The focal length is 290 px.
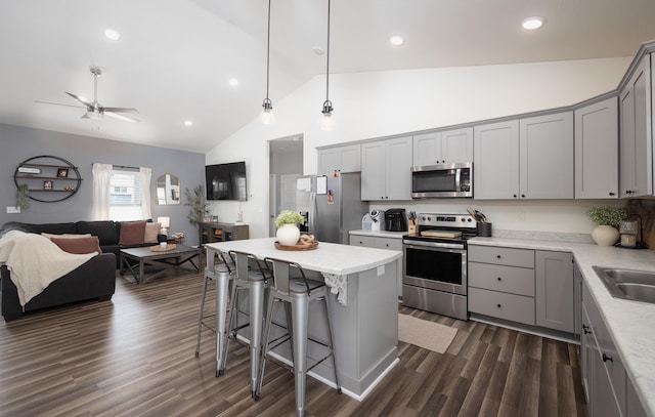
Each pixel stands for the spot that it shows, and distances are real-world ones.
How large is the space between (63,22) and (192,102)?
2242mm

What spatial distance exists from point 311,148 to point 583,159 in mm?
3939

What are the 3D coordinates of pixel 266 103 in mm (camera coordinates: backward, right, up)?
(-2777, -576, 987)

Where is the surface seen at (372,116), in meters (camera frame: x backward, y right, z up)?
(-4.71, 0.71, 1.48)

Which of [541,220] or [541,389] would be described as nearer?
[541,389]

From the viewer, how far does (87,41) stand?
373 cm

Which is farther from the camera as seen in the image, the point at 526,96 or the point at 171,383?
the point at 526,96

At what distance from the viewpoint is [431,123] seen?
13.4 feet

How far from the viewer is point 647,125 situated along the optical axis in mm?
1743

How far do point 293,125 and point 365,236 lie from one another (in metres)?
3.01

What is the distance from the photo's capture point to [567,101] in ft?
10.4

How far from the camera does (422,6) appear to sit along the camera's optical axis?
8.41ft

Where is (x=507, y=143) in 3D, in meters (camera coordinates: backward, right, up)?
(-3.21, 1.96, 0.71)

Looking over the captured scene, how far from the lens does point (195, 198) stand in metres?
7.96

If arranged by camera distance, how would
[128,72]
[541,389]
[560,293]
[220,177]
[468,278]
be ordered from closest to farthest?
1. [541,389]
2. [560,293]
3. [468,278]
4. [128,72]
5. [220,177]

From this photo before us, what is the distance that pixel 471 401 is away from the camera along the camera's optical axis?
1.97 meters

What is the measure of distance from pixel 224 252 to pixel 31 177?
5583 mm

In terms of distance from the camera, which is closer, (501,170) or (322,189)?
(501,170)

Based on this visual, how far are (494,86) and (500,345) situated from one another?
2.93 meters

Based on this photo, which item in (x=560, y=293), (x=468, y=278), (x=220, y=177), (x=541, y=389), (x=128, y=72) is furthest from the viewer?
(x=220, y=177)

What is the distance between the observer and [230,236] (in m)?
6.80

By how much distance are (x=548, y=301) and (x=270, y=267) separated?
261 centimetres

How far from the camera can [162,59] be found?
434cm
